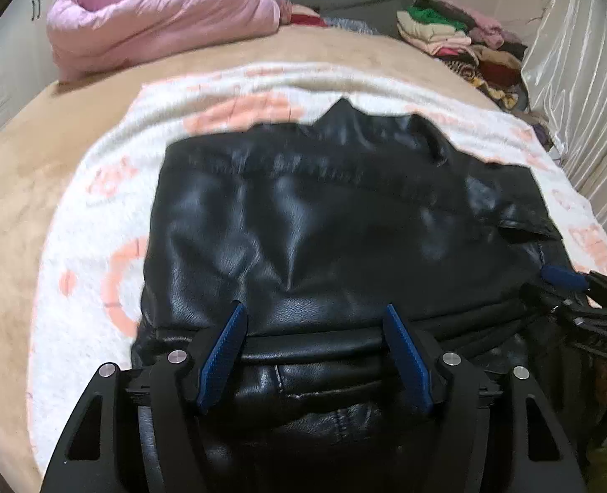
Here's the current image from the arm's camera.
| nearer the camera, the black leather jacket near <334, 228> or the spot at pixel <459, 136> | The black leather jacket near <334, 228>. |
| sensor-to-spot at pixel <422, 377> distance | 65 mm. |
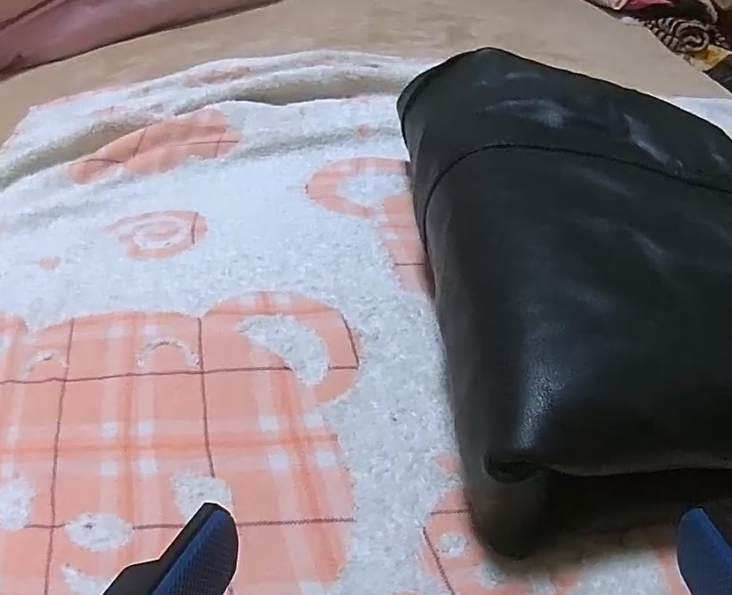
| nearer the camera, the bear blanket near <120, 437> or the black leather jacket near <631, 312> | The black leather jacket. |
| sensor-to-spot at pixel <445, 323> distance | 201 mm. |
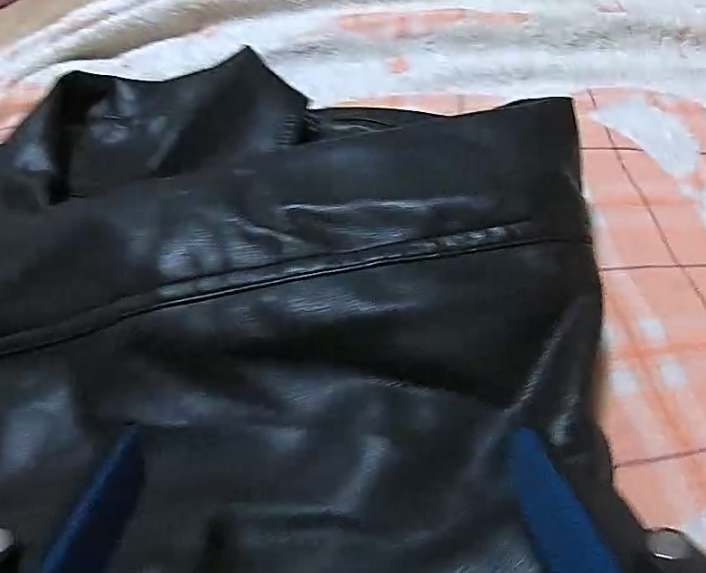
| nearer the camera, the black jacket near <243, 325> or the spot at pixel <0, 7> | The black jacket near <243, 325>. |
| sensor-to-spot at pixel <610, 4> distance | 347 mm. |
